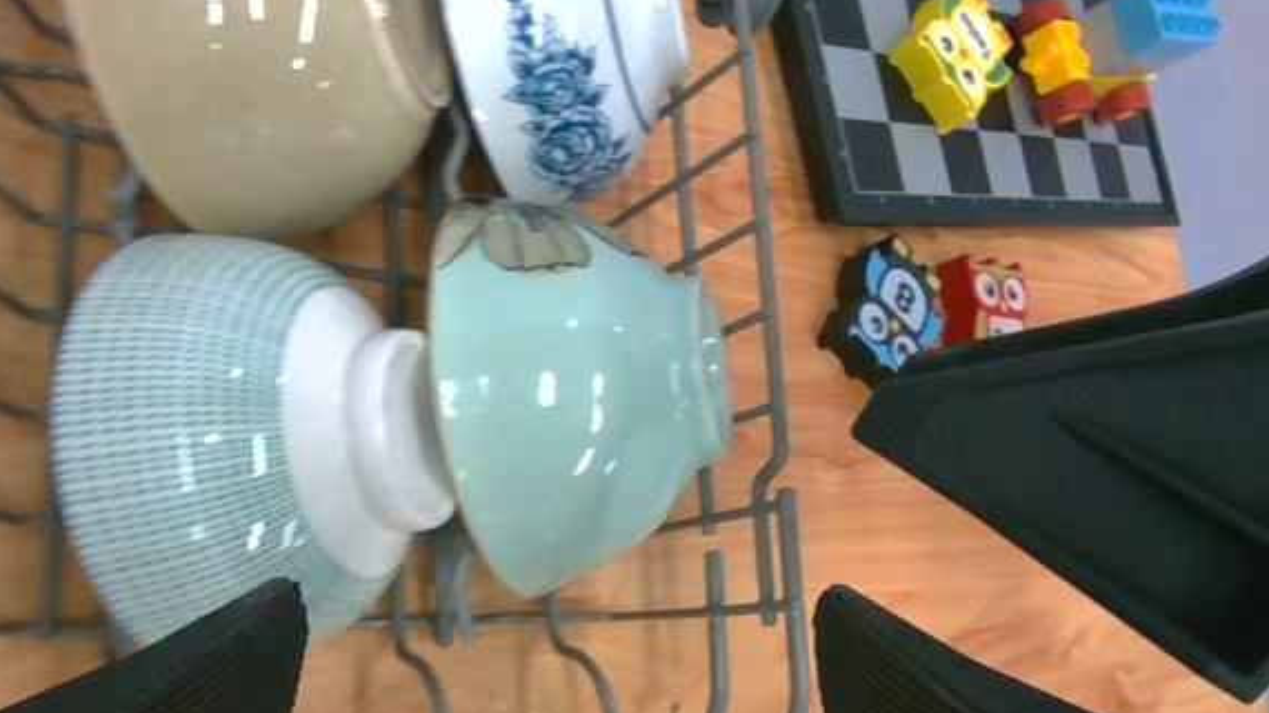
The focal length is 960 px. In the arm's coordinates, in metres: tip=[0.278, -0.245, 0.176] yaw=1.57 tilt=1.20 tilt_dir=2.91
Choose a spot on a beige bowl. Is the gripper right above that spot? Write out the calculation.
Beige bowl: at (256, 43)
Spot straight below the gripper: (275, 665)
Offset right in the image ≈ -0.043 m
Offset up in the image ≈ 0.130 m
Image right, in the arm's axes = (cos(yaw), sin(yaw)) = (cos(1.57), sin(1.57)) = (0.001, 1.000)
Image up, in the arm's axes = (-sin(yaw), cos(yaw)) = (-1.000, 0.001)
Move = offset right * image right + offset up * image up = -0.043 * (0.001, 1.000) + 0.130 * (-1.000, 0.001) = (-0.130, -0.043) m
Target = tip + move = (0.278, -0.245) + (-0.130, -0.043) = (0.148, -0.288) m
Length of the move = sqrt((-0.130)^2 + (-0.043)^2) = 0.137 m
Lined up (within 0.02 m)? 0.137 >= 0.02, so no
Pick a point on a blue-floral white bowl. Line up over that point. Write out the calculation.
Blue-floral white bowl: at (565, 21)
Spot straight below the gripper: (275, 665)
Offset right in the image ≈ 0.036 m
Offset up in the image ≈ 0.169 m
Image right, in the arm's axes = (cos(yaw), sin(yaw)) = (cos(1.57), sin(1.57)) = (0.001, 1.000)
Image up, in the arm's axes = (-sin(yaw), cos(yaw)) = (-1.000, 0.001)
Move = offset right * image right + offset up * image up = 0.036 * (0.001, 1.000) + 0.169 * (-1.000, 0.001) = (-0.169, 0.036) m
Target = tip + move = (0.278, -0.245) + (-0.169, 0.036) = (0.109, -0.209) m
Length of the move = sqrt((-0.169)^2 + 0.036^2) = 0.173 m
Lined up already (within 0.02 m)? 0.173 >= 0.02, so no
